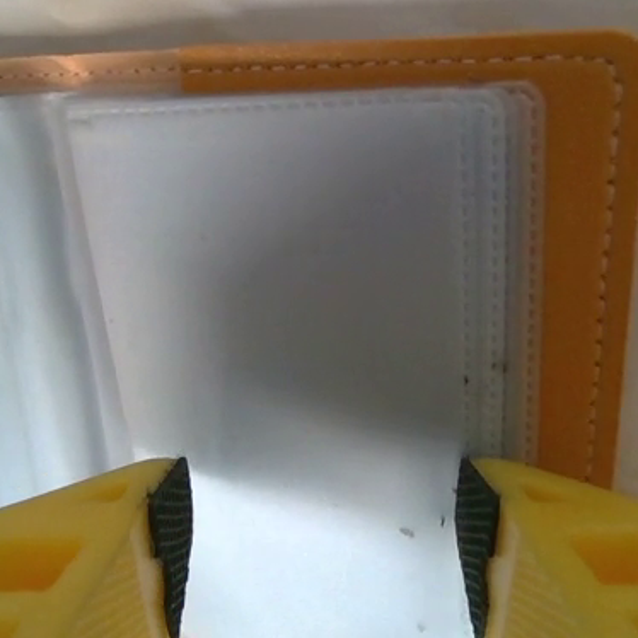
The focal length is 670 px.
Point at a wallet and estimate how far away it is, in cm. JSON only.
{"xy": [323, 272], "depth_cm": 9.2}
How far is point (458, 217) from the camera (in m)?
0.085
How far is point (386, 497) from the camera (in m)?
0.099
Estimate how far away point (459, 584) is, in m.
0.100
